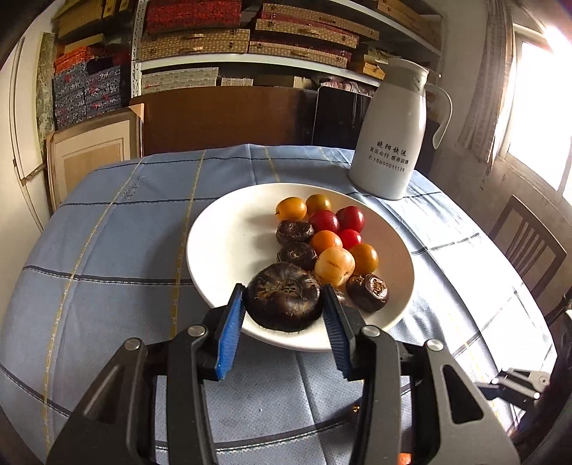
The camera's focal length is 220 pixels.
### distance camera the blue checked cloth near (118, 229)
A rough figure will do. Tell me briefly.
About 25 cm.

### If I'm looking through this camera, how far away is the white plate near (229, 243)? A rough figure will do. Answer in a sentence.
The white plate near (229, 243) sits about 25 cm away.

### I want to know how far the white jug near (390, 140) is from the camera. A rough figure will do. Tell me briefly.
Around 35 cm.

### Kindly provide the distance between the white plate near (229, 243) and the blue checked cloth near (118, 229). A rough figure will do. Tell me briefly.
About 18 cm, straight-line.

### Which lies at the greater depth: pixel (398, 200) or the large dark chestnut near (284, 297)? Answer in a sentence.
I'd go with pixel (398, 200).

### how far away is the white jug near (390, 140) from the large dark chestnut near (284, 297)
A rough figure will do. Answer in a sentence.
I'd say 38 cm.

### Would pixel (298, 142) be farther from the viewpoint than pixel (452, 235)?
Yes.

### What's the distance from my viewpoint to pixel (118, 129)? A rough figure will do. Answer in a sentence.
The depth is 73 cm.

